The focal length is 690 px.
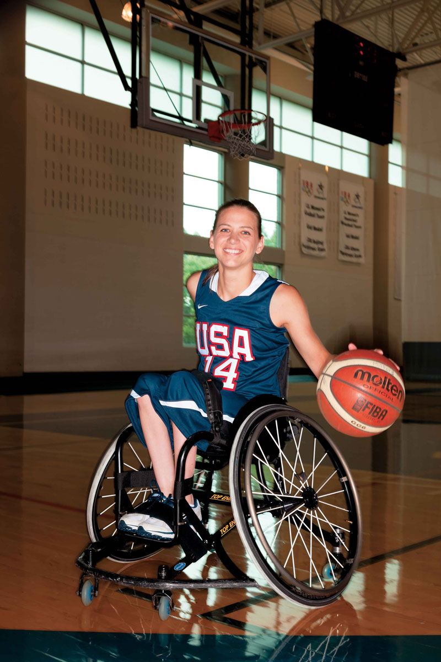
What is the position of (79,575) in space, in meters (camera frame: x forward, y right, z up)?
(2.00, -0.41, -0.71)

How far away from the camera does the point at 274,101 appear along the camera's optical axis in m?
14.6

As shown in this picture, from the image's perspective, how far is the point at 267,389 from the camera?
1978mm

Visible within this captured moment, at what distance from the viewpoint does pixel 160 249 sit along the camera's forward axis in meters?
12.5

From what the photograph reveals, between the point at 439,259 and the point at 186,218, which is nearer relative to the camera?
the point at 439,259

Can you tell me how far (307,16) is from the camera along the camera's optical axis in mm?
12922

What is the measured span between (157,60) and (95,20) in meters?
1.22

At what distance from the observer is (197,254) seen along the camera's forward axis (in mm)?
13367

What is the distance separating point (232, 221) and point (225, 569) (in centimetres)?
105

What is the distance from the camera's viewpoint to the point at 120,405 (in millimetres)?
7832

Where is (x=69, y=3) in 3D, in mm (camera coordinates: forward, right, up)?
(10727, -2358, 5117)

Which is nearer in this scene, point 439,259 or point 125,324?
point 439,259

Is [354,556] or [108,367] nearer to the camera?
[354,556]

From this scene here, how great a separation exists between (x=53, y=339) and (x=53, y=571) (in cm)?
914

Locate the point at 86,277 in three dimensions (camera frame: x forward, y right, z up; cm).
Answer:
(1130, -220, 88)

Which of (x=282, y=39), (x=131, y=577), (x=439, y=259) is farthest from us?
(x=282, y=39)

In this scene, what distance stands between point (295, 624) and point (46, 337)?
963cm

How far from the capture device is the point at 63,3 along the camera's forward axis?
421 inches

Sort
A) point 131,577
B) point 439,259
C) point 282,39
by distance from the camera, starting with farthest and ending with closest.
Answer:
point 282,39 > point 439,259 > point 131,577

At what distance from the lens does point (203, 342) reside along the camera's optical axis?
6.60ft

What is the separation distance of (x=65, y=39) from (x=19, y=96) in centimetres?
132

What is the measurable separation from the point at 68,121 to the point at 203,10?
2967 mm

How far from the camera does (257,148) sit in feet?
26.0
